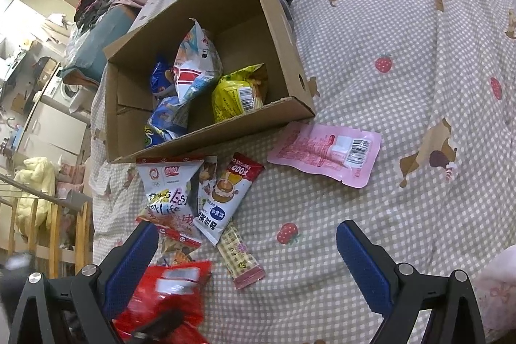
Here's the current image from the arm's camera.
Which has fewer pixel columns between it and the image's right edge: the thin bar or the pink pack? the pink pack
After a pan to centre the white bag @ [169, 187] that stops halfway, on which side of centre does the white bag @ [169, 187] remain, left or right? left
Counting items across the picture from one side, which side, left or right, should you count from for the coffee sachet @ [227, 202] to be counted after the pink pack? right
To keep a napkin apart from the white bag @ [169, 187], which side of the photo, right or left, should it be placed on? right
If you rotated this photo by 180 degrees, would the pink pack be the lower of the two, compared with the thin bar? yes
